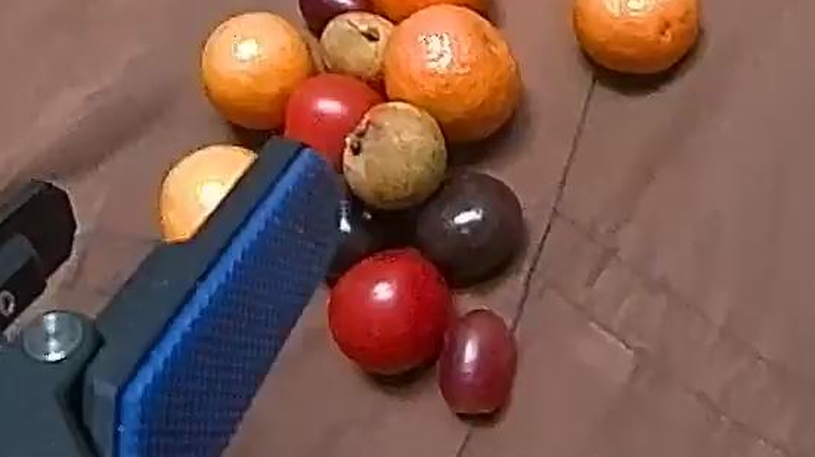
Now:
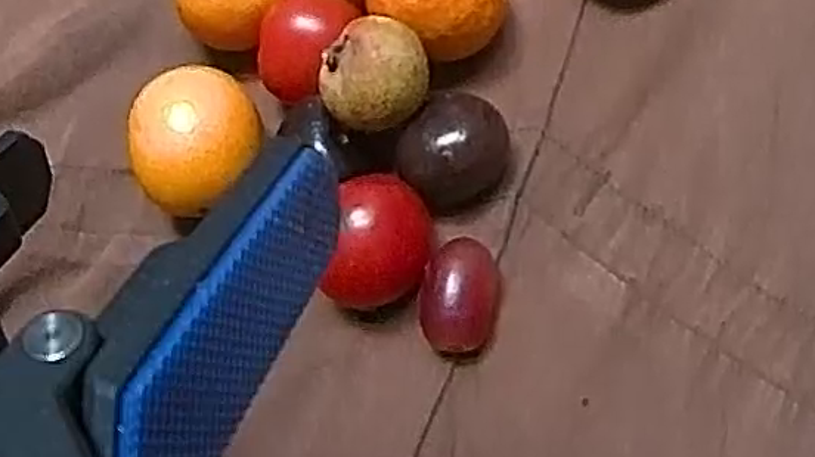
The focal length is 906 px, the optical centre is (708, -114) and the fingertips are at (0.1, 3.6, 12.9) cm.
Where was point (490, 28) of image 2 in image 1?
[504, 112]
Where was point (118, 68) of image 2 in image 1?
[147, 143]
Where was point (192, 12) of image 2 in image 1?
[220, 93]
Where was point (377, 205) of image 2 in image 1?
[398, 278]
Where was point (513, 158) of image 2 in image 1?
[526, 234]
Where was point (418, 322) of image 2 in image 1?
[438, 386]
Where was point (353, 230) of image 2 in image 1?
[377, 302]
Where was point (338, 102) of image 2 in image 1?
[361, 183]
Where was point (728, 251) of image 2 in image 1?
[730, 320]
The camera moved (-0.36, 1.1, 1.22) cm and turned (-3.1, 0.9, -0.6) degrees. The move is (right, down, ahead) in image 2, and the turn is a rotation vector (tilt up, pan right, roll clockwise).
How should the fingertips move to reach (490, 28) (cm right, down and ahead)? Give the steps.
Match in image 1: (504, 112)
Lens distortion: too large to triangulate
Depth ≈ 22.7 cm
Right of the camera ≈ -5.6 cm
Down from the camera ≈ 3.7 cm
Offset = (right, down, depth) - fingertips = (-5.6, 3.7, 22.7) - (0.1, 3.6, 12.9) = (-5.7, 0.1, 9.8) cm
If I closed now, would that point be between the fingertips? no
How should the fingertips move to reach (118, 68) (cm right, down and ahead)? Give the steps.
Match in image 1: (147, 143)
Lens distortion: too large to triangulate
Depth ≈ 22.9 cm
Right of the camera ≈ -17.9 cm
Down from the camera ≈ 5.5 cm
Offset = (right, down, depth) - fingertips = (-17.9, 5.5, 22.9) - (0.1, 3.6, 12.9) = (-18.0, 1.9, 10.0) cm
If I closed now, would that point be between the fingertips? no
